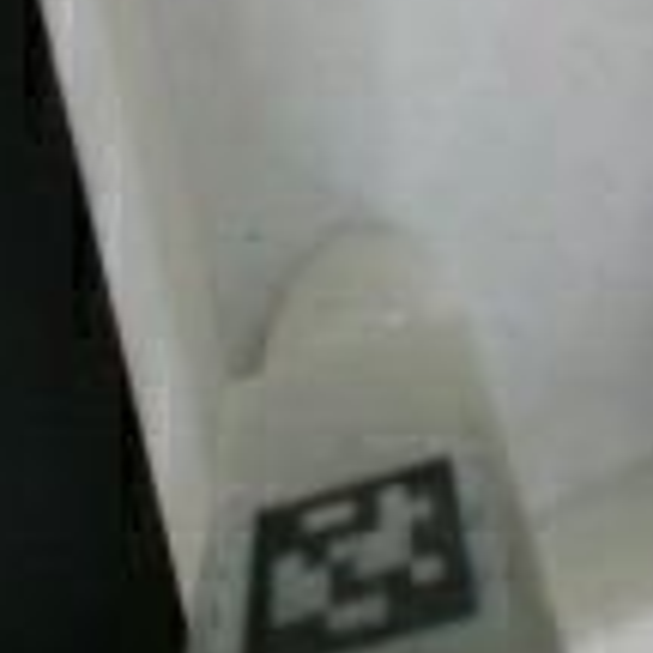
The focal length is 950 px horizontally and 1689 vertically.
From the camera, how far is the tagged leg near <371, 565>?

approximately 8.6 cm

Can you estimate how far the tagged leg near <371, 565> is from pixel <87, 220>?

approximately 7.6 cm

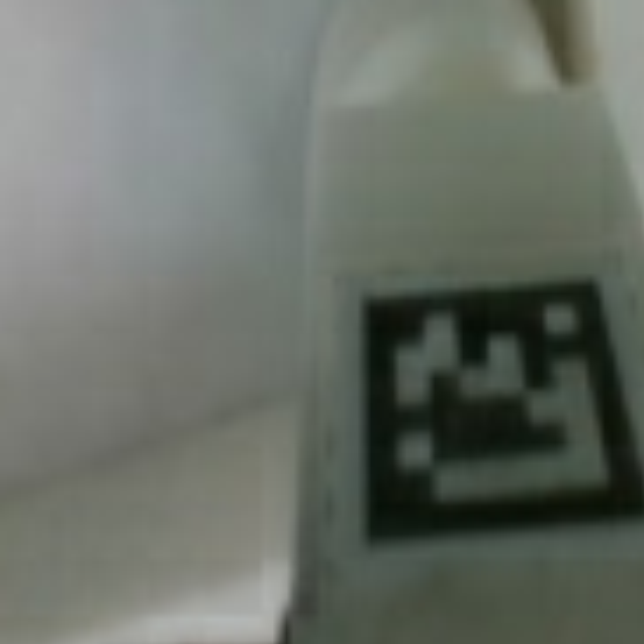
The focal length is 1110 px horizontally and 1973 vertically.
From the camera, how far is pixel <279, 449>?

approximately 15.9 cm

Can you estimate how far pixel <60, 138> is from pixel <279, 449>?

approximately 3.8 cm

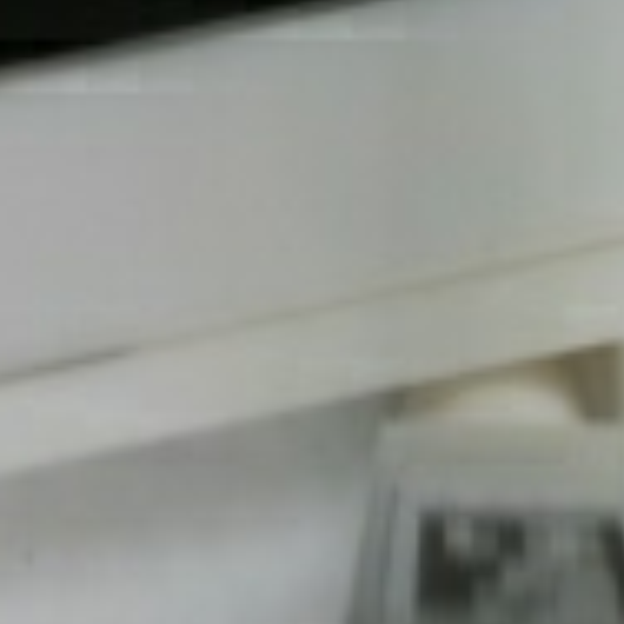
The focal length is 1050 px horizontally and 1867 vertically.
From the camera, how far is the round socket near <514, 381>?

approximately 13.3 cm

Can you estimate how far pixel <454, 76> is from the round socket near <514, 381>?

approximately 2.4 cm

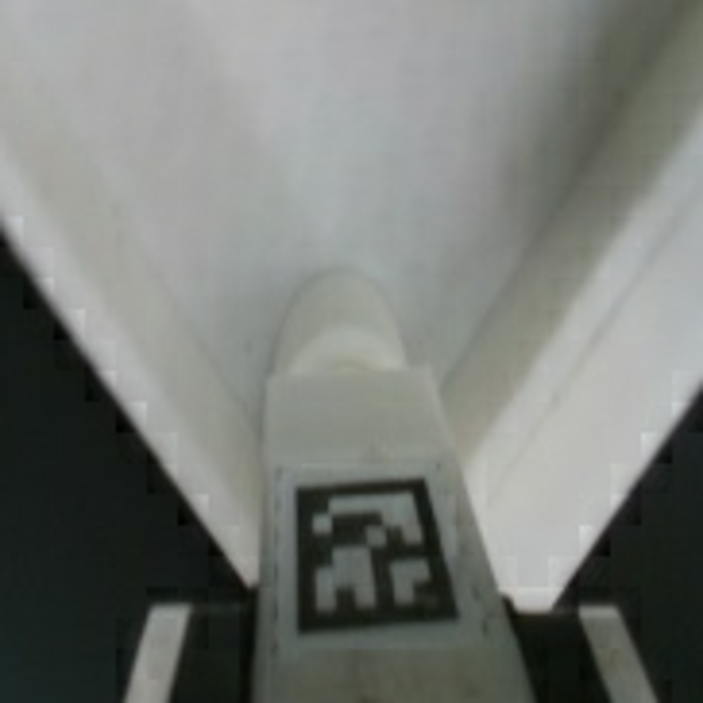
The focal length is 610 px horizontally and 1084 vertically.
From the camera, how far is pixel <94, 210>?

approximately 13.1 cm

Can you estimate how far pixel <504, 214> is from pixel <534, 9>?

approximately 2.7 cm

